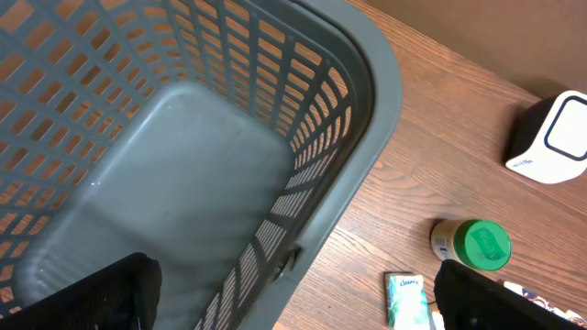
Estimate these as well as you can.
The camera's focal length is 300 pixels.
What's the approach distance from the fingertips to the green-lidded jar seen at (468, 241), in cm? Only counting the approach direction, the green-lidded jar seen at (468, 241) is forward of the fingertip plane by 23.0 cm.
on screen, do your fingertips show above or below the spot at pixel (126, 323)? In the picture, the fingertips are above the spot at pixel (126, 323).
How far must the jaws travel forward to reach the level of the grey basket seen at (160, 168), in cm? In the gripper's forward direction, the gap from the tips to the grey basket seen at (160, 168) measures 30.2 cm.
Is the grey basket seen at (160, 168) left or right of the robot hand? The grey basket seen at (160, 168) lies to the gripper's left.
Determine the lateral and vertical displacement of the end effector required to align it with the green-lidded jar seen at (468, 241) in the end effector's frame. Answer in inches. The alignment correction needed for the green-lidded jar seen at (468, 241) in the gripper's own frame is 8.9 in to the right and 7.3 in down.
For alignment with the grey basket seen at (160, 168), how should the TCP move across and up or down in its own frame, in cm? The alignment correction needed for the grey basket seen at (160, 168) in the gripper's frame is 18.9 cm to the left and 11.5 cm down.
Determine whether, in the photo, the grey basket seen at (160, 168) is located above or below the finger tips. The grey basket seen at (160, 168) appears above the finger tips in the photo.
